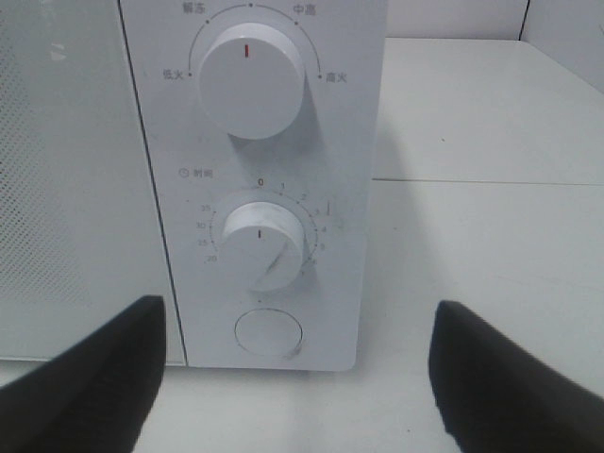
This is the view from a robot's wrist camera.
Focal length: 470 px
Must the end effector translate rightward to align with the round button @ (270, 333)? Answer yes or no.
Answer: No.
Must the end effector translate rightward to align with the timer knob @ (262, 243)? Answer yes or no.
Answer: No.
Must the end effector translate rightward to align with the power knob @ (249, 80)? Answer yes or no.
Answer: No.
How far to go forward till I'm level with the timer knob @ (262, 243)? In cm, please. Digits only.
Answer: 7.7
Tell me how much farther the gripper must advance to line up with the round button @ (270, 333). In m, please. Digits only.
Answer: 0.106
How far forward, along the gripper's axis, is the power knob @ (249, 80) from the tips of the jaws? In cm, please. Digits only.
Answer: 6.4
